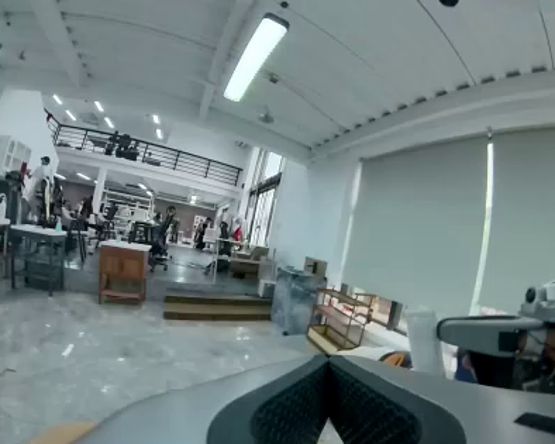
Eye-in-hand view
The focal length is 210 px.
Pixel column 196, row 161 or pixel column 302, row 319: which one is farther away from the camera?
Options: pixel column 196, row 161 | pixel column 302, row 319

pixel column 196, row 161

So how far is pixel column 338, row 233 from pixel column 168, row 195?
Options: 2.30 metres | 1.23 metres | 0.66 metres | 4.30 metres

4.30 metres

Of pixel column 264, row 333 and pixel column 131, row 171, which one is farther from the camera?
Options: pixel column 131, row 171 | pixel column 264, row 333

pixel column 131, row 171

What's the camera's distance to pixel column 338, row 233?
Options: 7.72 metres | 2.86 metres | 1.74 metres | 4.70 metres

2.86 metres

What distance is there between pixel column 196, row 161 and pixel column 131, row 171?
Options: 0.74 metres | 1.51 metres

1.51 metres

Along the viewing direction, how far away is pixel column 406, row 195?
Options: 0.76 metres | 1.28 metres | 0.45 metres | 2.16 metres

2.16 metres

how far is pixel column 406, row 195 from pixel column 264, row 333 in real life
Options: 2.41 metres | 4.89 metres | 1.19 metres

2.41 metres

